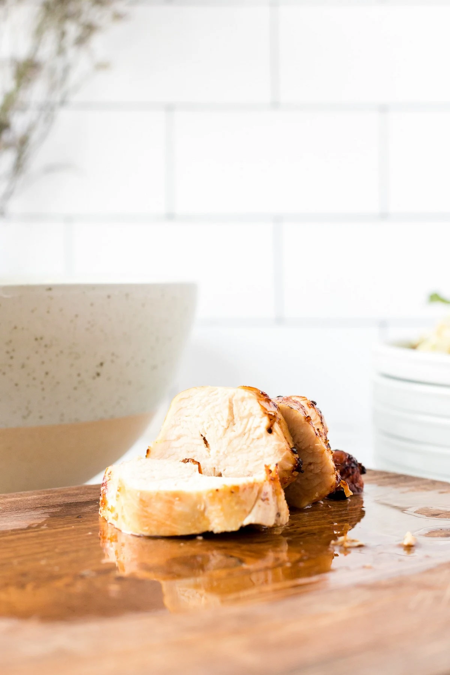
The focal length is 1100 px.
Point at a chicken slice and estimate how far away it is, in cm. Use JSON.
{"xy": [188, 499], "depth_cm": 38.5}
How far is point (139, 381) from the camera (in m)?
0.495
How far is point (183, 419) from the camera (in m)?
0.440
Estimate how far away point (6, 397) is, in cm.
45.9
